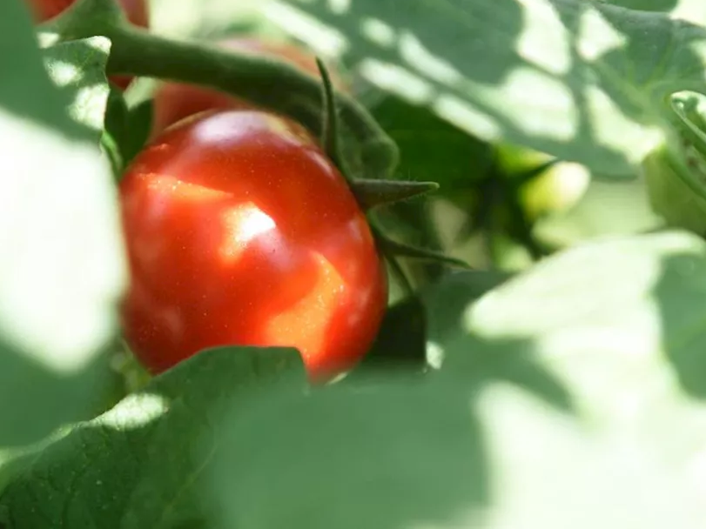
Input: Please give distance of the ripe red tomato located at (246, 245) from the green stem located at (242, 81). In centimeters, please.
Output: 3.0
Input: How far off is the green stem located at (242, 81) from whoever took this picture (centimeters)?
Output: 18.9
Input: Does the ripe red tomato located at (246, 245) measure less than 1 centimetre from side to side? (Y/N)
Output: N
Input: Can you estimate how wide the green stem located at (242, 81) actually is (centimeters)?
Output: 0.5
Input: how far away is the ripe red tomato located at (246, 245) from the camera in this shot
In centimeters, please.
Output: 16.6
